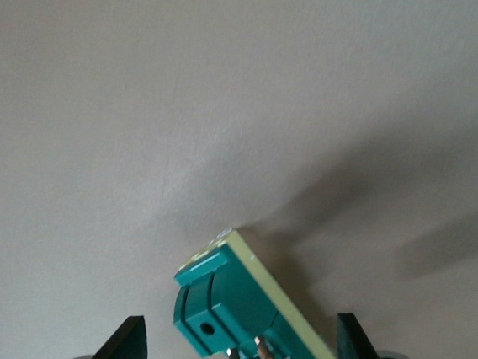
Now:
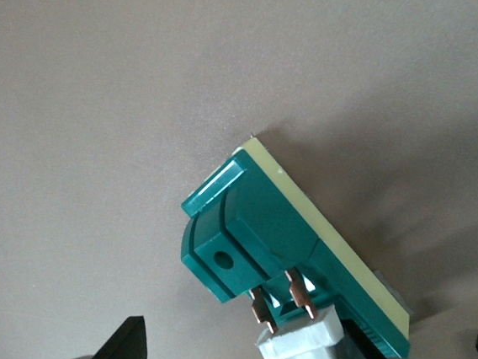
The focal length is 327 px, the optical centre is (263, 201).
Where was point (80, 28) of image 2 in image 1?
[102, 131]
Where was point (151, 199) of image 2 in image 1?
[145, 260]
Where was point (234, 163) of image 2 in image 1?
[219, 254]
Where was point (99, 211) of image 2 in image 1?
[98, 264]
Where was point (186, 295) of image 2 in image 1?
[167, 337]
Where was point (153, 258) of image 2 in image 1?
[141, 305]
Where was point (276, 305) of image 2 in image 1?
[243, 357]
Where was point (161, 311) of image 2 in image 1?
hidden
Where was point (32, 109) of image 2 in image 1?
[48, 179]
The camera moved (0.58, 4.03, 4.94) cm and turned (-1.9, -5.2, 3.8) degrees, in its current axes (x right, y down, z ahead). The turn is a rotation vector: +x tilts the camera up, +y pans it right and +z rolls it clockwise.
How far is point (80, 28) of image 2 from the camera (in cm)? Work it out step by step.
Match in image 1: (102, 131)
Lens distortion: small
Corrected for the turn = (102, 131) rotated by (1.9, 5.2, -3.8) degrees = (132, 132)
Shift in y = 132 - 28 = 104 px
Pixels from centre = 132 - 201 = -69 px
Depth = (focal length * move down - pixels from centre * move ahead) / shift = (327 * 4.03 - (-69) * 4.94) / 104 = (1317.81 - (-340.86)) / 104 = 1658.67 / 104 = 15.9 cm
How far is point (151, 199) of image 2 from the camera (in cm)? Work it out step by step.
Match in image 1: (145, 260)
Lens distortion: small
Corrected for the turn = (145, 260) rotated by (1.9, 5.2, -3.8) degrees = (182, 254)
Shift in y = 254 - 199 = 55 px
Pixels from centre = 254 - 201 = 53 px
Depth = (focal length * move down - pixels from centre * move ahead) / shift = (327 * 4.03 - 53 * 4.94) / 55 = (1317.81 - 261.82) / 55 = 1055.99 / 55 = 19.2 cm
